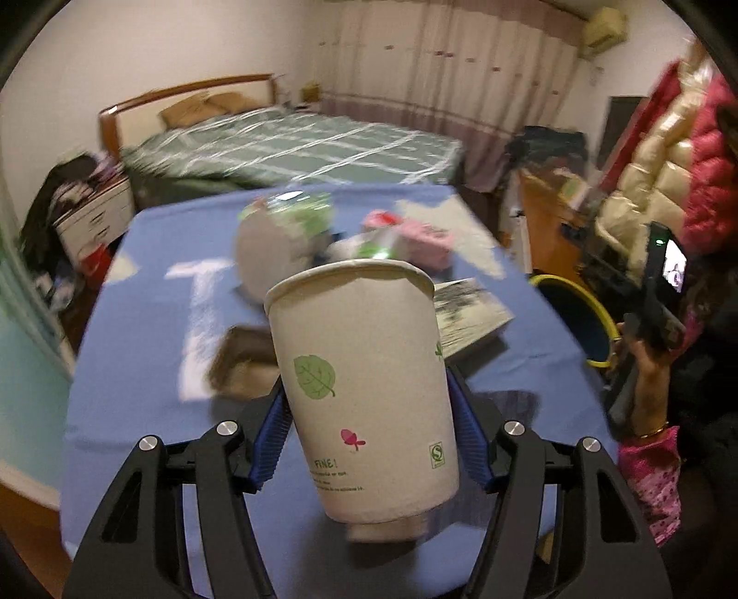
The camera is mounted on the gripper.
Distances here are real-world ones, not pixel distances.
- d(the point at <402, 157>, the point at <229, 161>): 86.2 centimeters
- d(the point at <235, 85>, the point at <140, 246>): 266.5 centimeters
- d(the point at <144, 235>, the point at <214, 136>): 163.0 centimeters
- measured depth of the point at <528, 421>: 22.3 centimeters
- the point at <214, 136> depth estimate: 144.7 centimeters
- measured depth of the point at <144, 235>: 34.1 centimeters
- the point at <235, 85> camera range: 187.7 centimeters
- the point at <402, 157> z distance from camera: 131.5 centimeters
